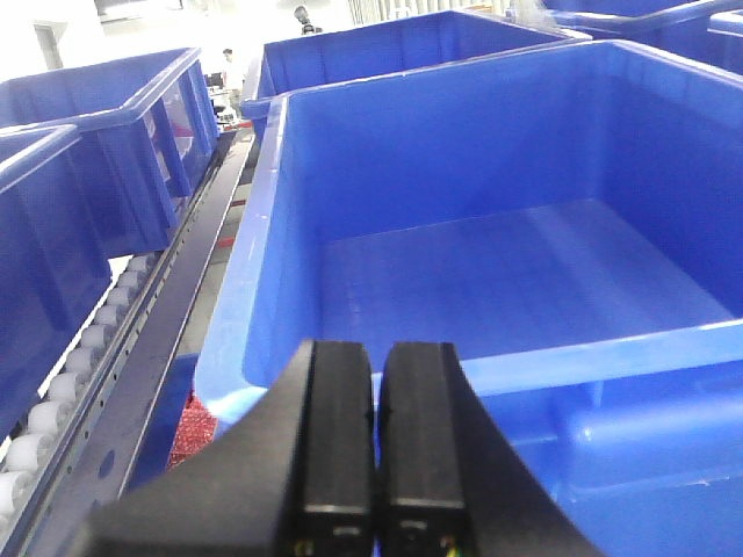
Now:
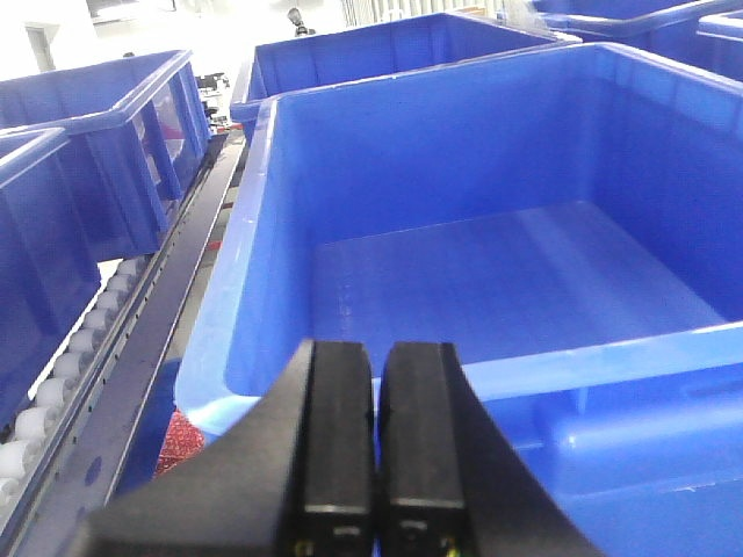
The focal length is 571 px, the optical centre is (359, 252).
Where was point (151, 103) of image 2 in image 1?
[161, 101]
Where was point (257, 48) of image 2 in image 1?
[265, 46]
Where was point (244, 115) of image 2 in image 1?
[254, 112]
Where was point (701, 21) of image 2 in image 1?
[712, 18]
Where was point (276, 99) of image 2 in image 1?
[286, 96]
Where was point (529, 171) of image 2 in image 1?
[539, 168]
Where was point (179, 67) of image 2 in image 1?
[188, 65]
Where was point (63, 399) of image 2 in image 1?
[75, 394]
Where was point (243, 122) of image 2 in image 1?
[253, 119]
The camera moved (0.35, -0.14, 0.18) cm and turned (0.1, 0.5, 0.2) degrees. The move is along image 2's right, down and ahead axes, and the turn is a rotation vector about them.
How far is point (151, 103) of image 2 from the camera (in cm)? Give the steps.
Same point in image 1: (161, 101)
Lens distortion: small
Without the rotation = (161, 101) rotated by (-0.1, -0.5, -0.2) degrees = (155, 102)
Disparity in x = 155 − 151 = 4 px, too small to triangulate
Depth ≈ 68.3 cm
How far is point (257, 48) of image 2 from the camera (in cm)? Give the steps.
Same point in image 1: (265, 46)
Lens distortion: small
Without the rotation = (265, 46) rotated by (-0.1, -0.5, -0.2) degrees = (259, 47)
Disparity in x = 259 − 257 = 2 px, too small to triangulate
Depth ≈ 93.6 cm
